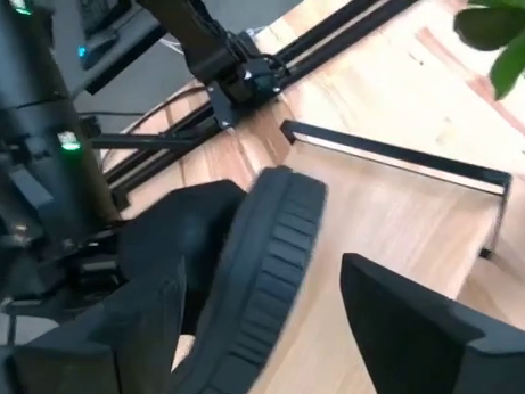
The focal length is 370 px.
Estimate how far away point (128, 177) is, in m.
0.742
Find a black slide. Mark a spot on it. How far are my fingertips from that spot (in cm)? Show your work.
Where the fingertips would meet: pixel (266, 269), depth ≈ 10.9 cm
Black slide: pixel (275, 228), depth ≈ 11.9 cm
Ahead = object depth - fingertip depth = 11.9 - 10.9 = 1.0 cm
Right of the fingertips ≈ 0.4 cm
Down from the fingertips ≈ -1.2 cm
Distance = sqrt(ahead^2 + right^2 + down^2) = sqrt(1.0^2 + 0.4^2 + (-1.2)^2) = 1.6 cm
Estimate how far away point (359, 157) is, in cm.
35.4
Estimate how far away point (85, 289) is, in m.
0.172
